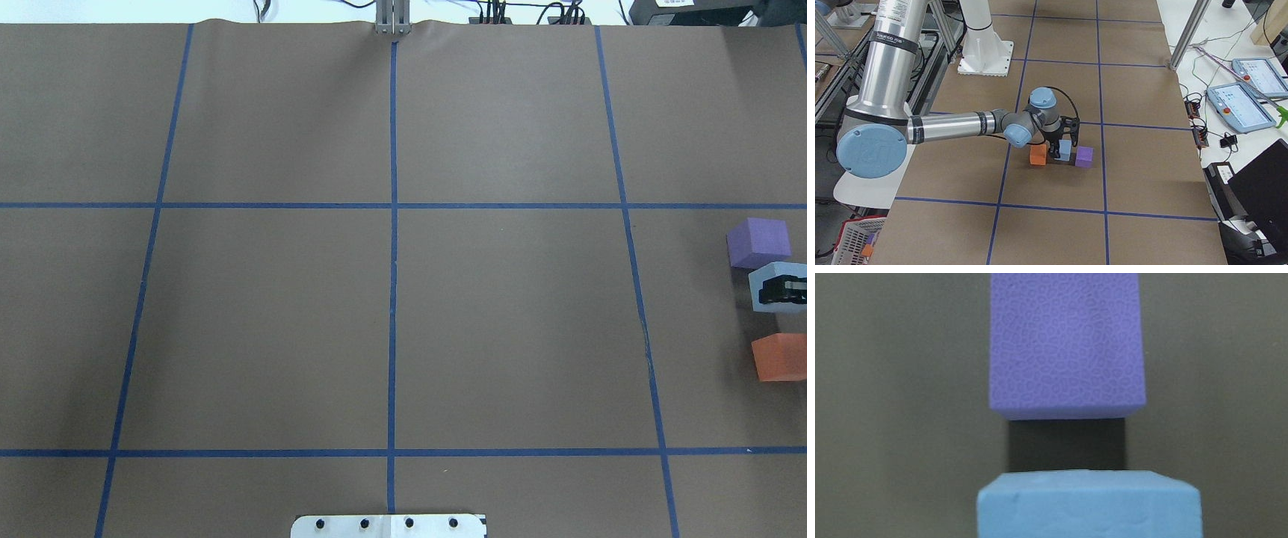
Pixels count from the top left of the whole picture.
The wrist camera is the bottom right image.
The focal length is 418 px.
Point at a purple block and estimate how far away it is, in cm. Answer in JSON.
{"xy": [1065, 338], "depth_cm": 16.6}
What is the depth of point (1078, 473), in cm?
14.0
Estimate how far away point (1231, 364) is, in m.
0.224
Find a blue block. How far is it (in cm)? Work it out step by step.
Location: (1089, 528)
Edges: (977, 528), (1202, 528)
Span in the image = 1202 − 977 = 225 px
Actual span ≈ 5.8 cm
Distance = focal length × actual span / span in the image = 418 × 5.8 / 225 = 10.8 cm
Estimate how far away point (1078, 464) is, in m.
0.215
